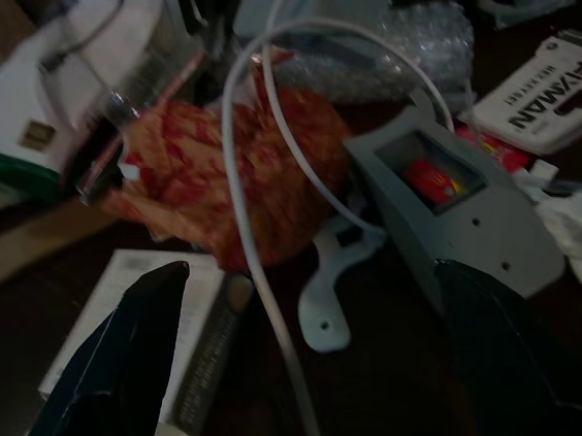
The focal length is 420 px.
- lens-to-surface at (247, 238) distance: 150 millimetres
- sensor-to-surface at (209, 411) distance: 193 millimetres
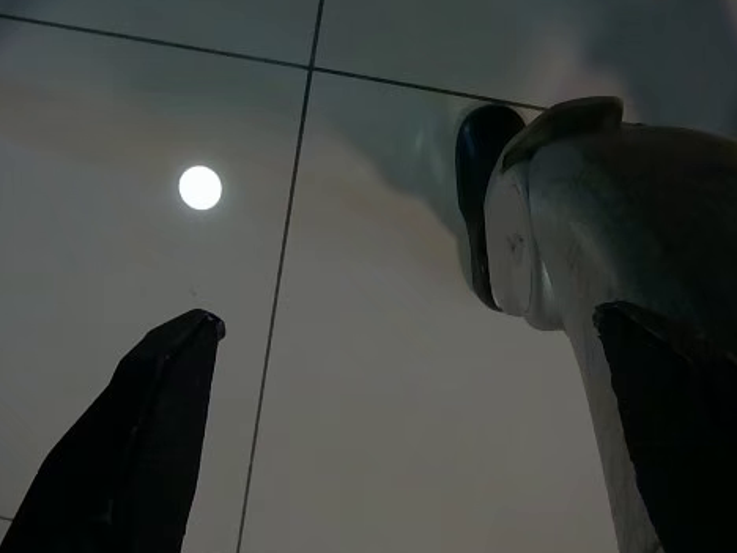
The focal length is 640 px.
- lens-to-surface at (287, 120) distance: 574 millimetres
- sensor-to-surface at (106, 21) distance: 550 millimetres
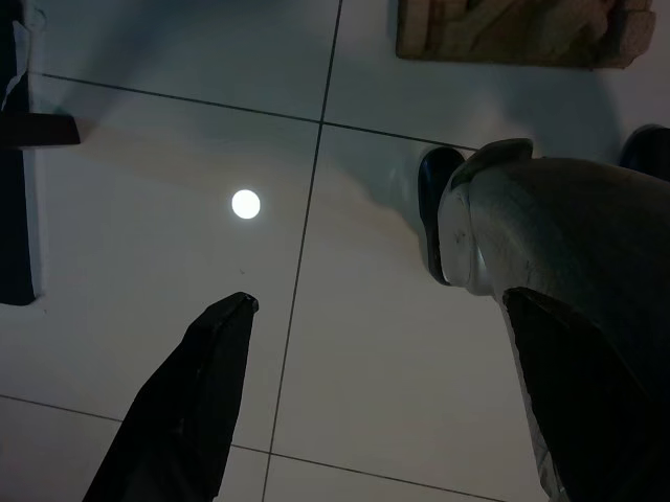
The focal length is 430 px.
- lens-to-surface at (42, 89) distance: 569 millimetres
- sensor-to-surface at (335, 269) distance: 618 millimetres
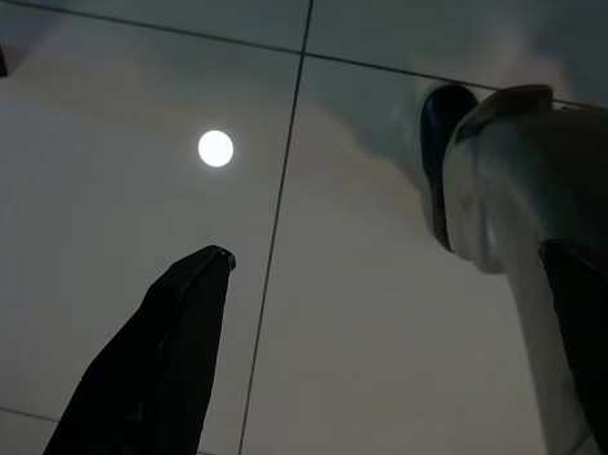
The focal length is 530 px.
- lens-to-surface at (412, 51) distance: 548 millimetres
- sensor-to-surface at (401, 213) distance: 605 millimetres
